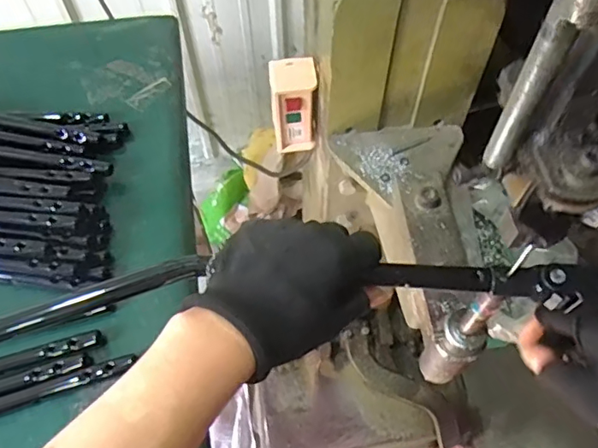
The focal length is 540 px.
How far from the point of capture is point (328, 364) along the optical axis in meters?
1.177

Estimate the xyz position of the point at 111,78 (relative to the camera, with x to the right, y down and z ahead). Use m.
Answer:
(-0.238, -0.186, 0.695)

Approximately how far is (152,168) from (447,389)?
80.0cm

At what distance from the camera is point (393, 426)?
1.148 meters

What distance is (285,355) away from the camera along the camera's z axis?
30.1 centimetres

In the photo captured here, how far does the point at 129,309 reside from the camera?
1.789ft

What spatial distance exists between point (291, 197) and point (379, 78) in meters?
0.769

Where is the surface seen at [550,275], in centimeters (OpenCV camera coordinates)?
(16.2, 3.3, 34.3)

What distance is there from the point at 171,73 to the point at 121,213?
0.206m

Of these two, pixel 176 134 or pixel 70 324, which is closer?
pixel 70 324

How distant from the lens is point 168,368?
0.883ft

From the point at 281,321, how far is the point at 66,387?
0.993ft

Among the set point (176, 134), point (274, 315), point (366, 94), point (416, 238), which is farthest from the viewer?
point (176, 134)

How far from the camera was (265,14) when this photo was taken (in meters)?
1.181

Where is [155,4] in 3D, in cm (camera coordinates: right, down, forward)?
(-29.1, -44.6, 110.6)

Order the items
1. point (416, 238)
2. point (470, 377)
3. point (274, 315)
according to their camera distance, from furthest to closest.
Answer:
point (470, 377)
point (416, 238)
point (274, 315)

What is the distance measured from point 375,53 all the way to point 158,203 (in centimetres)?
29.2

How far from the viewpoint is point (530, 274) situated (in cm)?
34.4

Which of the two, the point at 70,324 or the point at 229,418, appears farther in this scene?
the point at 229,418

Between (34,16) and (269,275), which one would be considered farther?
(34,16)

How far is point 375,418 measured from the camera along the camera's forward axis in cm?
115.0

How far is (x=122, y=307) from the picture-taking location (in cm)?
54.5

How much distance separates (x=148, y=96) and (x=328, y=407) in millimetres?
770
